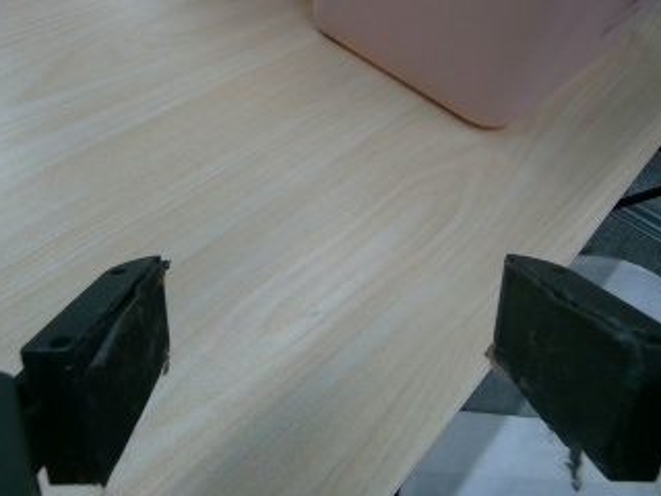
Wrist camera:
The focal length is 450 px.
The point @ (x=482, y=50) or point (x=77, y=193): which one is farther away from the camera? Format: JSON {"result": "point @ (x=482, y=50)"}
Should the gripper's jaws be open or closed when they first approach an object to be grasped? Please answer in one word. Open
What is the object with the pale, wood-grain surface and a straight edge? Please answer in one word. Table
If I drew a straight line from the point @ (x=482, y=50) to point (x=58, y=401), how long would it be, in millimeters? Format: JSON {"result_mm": 248}
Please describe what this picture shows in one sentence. The picture shows the two dark jaws of an open gripper above a light wood-grain surface, with part of a pinkish object with a rounded corner at the top and a grey floor area visible beyond the edge on the right.
